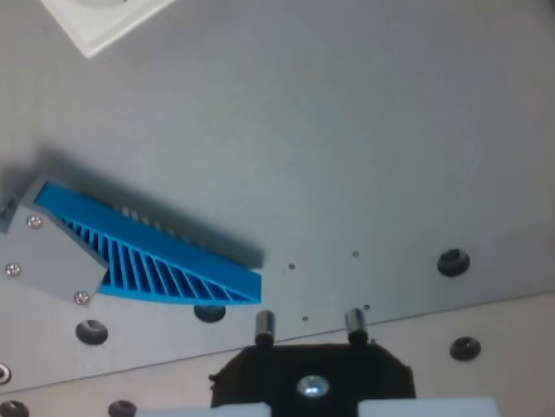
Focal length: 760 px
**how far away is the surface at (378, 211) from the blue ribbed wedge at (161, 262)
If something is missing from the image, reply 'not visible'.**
0.118 m

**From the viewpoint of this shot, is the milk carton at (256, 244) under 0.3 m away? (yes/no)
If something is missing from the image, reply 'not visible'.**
not visible

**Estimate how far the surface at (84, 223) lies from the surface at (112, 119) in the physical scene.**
0.055 m

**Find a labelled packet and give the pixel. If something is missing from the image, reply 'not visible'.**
not visible

